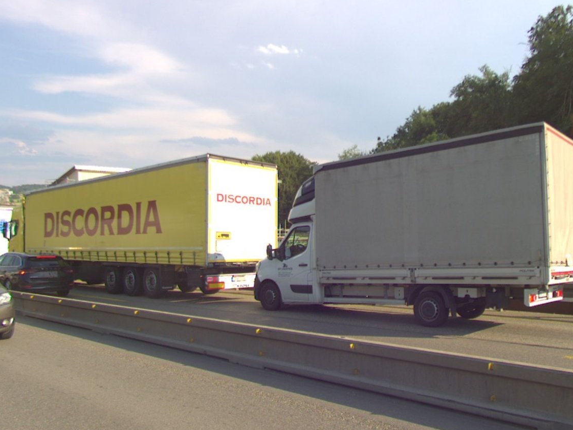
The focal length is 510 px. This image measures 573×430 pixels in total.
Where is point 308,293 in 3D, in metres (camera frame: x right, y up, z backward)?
(0.49, -1.68, -11.19)

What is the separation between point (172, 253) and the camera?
583 inches

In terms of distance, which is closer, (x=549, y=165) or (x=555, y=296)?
(x=549, y=165)

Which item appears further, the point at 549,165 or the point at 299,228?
the point at 299,228

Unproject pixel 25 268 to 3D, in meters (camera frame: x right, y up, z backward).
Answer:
(-7.73, -1.57, -15.59)

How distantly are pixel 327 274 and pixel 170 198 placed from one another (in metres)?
6.15

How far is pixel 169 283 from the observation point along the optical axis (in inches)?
617

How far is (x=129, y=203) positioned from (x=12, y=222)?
1121 cm

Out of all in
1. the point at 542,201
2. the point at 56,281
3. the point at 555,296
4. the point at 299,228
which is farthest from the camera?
the point at 56,281

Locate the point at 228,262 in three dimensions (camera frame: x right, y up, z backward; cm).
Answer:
(-159, -131, -1424)

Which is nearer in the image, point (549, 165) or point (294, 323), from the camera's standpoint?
point (549, 165)

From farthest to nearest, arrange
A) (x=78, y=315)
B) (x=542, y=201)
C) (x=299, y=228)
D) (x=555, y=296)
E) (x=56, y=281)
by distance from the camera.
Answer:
(x=56, y=281)
(x=299, y=228)
(x=78, y=315)
(x=555, y=296)
(x=542, y=201)

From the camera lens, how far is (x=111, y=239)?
17.4 m

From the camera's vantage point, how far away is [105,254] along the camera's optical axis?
1773cm

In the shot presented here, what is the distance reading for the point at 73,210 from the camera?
19776 mm

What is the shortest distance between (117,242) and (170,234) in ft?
10.2

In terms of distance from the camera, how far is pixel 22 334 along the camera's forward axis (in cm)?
961

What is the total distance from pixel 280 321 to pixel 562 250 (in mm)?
5667

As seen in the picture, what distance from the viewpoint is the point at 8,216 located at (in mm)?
25178

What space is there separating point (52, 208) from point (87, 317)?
12.9 metres

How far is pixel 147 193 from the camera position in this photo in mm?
15954

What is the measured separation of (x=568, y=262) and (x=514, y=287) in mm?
1045

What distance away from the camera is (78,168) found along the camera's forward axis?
47194mm
